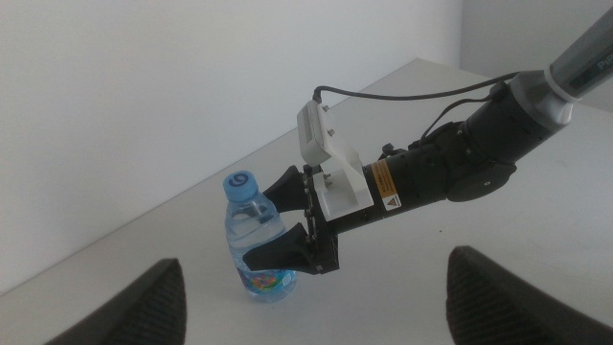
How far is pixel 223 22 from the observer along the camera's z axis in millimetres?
623

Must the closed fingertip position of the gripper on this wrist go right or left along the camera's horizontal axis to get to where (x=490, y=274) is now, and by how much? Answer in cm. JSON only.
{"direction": "right", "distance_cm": 3.7}

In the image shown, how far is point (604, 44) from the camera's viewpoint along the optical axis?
297 millimetres

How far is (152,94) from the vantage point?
0.603 meters

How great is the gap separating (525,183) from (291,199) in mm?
329

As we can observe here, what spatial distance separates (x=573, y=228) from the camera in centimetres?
51.2

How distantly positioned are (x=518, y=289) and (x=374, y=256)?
0.452m

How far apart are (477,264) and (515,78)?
0.294 metres

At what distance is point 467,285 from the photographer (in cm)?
10.5

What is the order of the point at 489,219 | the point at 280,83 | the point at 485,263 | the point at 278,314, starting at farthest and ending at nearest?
1. the point at 280,83
2. the point at 489,219
3. the point at 278,314
4. the point at 485,263

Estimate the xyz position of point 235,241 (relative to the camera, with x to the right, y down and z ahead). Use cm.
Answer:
(-7.4, 7.2, 44.8)

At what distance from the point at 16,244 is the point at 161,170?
21.0 centimetres

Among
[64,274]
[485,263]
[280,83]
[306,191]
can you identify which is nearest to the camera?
[485,263]

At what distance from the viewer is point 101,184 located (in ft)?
2.015

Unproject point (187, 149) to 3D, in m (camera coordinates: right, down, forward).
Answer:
(-0.185, -0.035, 0.675)

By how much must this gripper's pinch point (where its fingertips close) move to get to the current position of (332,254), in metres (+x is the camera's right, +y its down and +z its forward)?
(0.020, 0.046, 0.285)

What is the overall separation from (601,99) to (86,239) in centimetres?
88.0

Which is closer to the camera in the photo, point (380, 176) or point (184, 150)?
point (380, 176)

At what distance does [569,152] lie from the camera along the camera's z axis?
2.013 ft

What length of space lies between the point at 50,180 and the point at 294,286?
34.8 centimetres

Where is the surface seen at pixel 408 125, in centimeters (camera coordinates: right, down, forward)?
(17.4, -8.0, 74.2)

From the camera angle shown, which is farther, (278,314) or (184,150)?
(184,150)

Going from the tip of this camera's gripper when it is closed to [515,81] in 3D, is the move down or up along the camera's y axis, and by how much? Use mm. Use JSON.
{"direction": "up", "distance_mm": 103}

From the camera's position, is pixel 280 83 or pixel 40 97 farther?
pixel 280 83

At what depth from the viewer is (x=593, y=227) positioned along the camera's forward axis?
50.6 centimetres

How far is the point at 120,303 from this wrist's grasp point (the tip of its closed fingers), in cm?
5.2

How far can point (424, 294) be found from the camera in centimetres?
47.8
